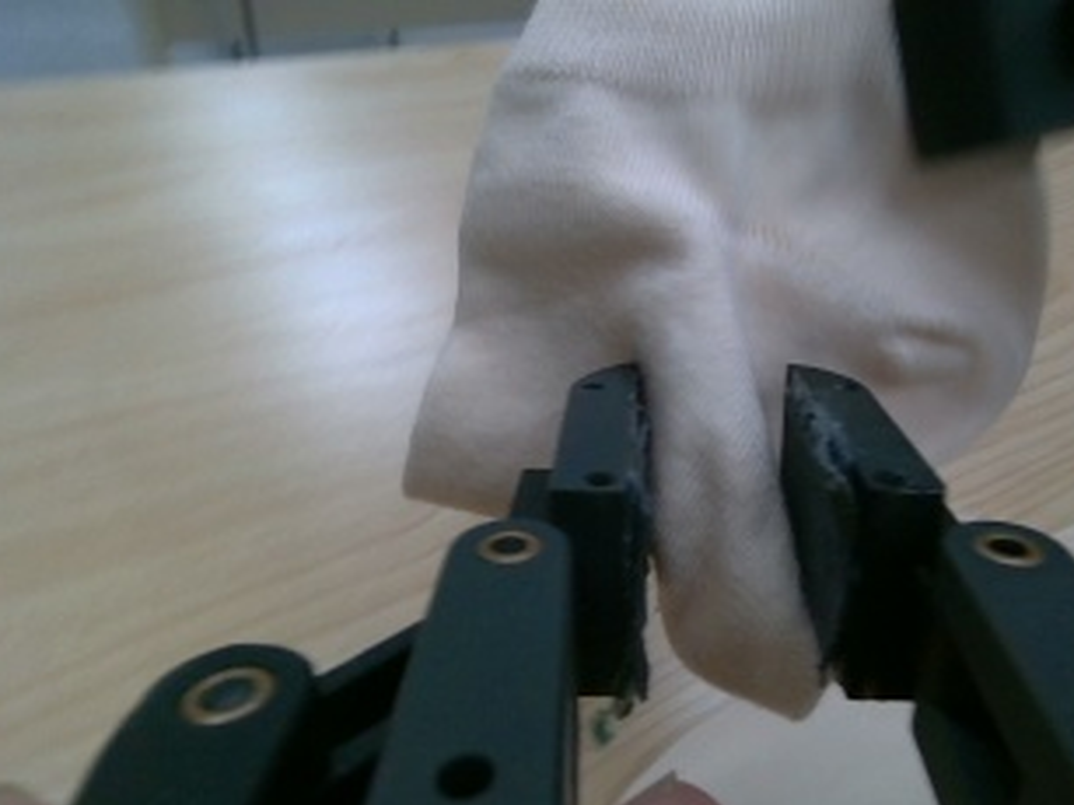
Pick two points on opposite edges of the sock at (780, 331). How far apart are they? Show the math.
True span ≈ 8.4 cm
Edges: (481, 144), (964, 446)
Span in the image = √((964 - 481)² + (446 - 144)²) = 570 px
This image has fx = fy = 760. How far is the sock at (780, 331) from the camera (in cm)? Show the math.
Distance = focal length × true span / span in the image = 760 × 8.4 / 570 = 11.2 cm
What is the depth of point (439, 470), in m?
0.114
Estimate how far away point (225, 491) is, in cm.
19.9
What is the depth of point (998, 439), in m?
0.251
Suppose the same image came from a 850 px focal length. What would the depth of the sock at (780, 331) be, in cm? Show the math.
Distance = focal length × true span / span in the image = 850 × 8.4 / 570 = 12.5 cm
